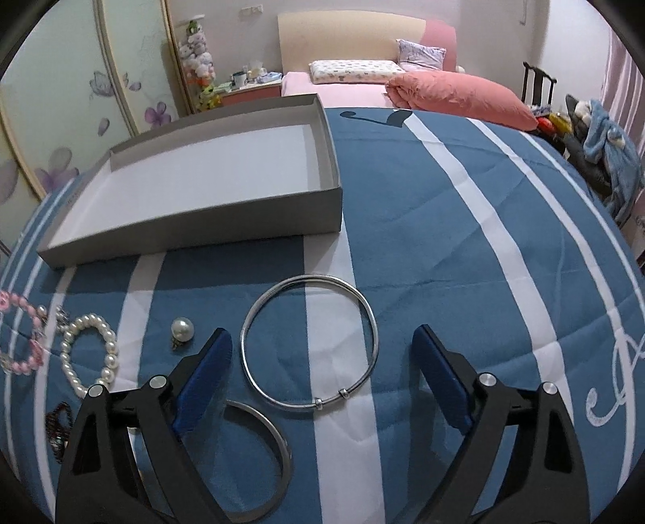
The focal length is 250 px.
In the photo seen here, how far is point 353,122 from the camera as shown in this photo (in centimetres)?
26.5

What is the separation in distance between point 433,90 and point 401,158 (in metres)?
0.892

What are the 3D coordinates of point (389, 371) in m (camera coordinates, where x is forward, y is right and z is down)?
(0.106, 0.031, 0.052)

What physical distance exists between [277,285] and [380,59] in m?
2.130

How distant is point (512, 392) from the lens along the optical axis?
0.186 feet

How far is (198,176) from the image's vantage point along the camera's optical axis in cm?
21.1

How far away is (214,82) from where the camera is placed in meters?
1.511

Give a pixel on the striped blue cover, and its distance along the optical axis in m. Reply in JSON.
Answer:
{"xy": [443, 241], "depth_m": 0.150}

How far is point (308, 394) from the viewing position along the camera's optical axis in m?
0.102

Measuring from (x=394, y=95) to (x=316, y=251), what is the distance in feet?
4.333

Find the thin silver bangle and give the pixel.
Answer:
(309, 346)

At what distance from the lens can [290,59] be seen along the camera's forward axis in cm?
144.0

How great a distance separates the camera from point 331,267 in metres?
0.143

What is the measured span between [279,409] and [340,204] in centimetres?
11.2

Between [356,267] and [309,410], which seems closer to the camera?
[309,410]

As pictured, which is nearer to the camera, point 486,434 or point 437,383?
point 486,434

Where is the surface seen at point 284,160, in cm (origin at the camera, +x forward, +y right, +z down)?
(21.3, -3.5, -9.2)

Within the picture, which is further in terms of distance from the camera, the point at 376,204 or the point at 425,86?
the point at 425,86

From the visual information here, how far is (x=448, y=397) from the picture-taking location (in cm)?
7.2
